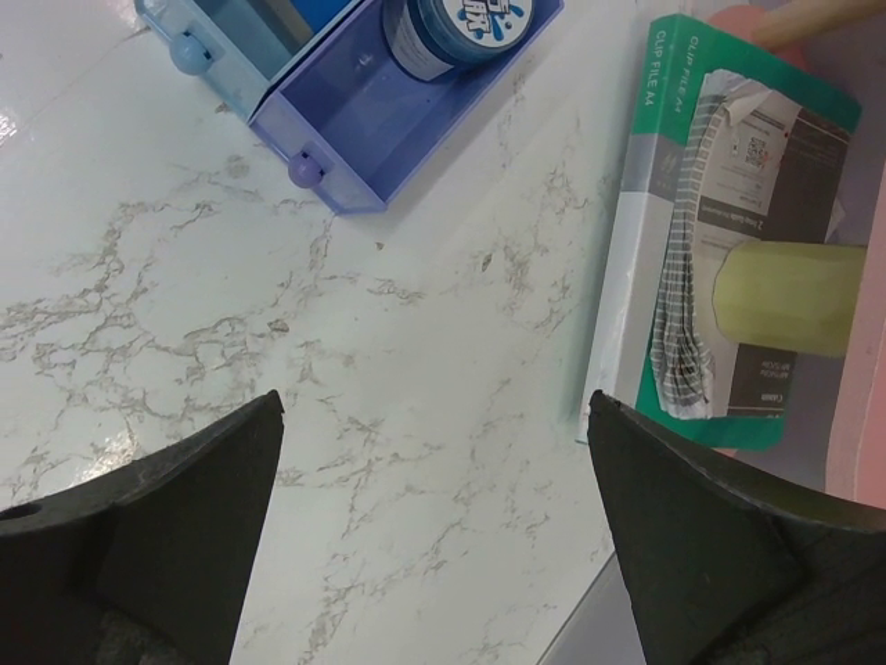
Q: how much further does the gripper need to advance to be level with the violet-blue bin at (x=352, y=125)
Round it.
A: Looks like 23 cm.
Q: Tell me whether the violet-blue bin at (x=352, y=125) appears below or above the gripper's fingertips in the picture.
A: In the picture, the violet-blue bin at (x=352, y=125) is above the gripper's fingertips.
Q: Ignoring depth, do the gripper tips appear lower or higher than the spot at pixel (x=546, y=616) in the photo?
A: In the photo, the gripper tips appear higher than the spot at pixel (x=546, y=616).
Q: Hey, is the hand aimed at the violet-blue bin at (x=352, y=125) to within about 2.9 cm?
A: nope
